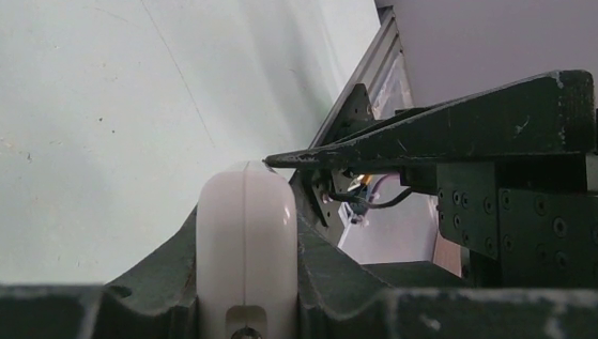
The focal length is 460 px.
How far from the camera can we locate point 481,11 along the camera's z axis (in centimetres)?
68.8

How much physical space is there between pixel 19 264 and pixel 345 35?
0.46m

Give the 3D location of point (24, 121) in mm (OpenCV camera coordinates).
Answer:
(-138, -24, 217)

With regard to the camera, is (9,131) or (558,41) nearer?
(9,131)

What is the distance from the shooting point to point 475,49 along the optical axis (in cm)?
72.7

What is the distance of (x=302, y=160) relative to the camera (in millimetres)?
191

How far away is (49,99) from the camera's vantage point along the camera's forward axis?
9.04 inches

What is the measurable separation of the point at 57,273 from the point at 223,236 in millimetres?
198

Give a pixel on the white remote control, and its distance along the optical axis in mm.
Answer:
[245,213], 78 mm

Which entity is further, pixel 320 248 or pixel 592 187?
pixel 592 187

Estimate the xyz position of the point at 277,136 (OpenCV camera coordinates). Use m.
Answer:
(-0.021, -0.032, 0.431)

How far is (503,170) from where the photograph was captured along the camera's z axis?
0.559 feet

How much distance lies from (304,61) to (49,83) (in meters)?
0.29

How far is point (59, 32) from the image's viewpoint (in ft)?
0.77

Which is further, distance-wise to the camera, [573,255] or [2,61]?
[2,61]

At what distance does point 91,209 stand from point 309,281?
0.20 m

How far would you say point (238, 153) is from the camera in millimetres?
376

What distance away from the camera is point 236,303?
7.8 cm
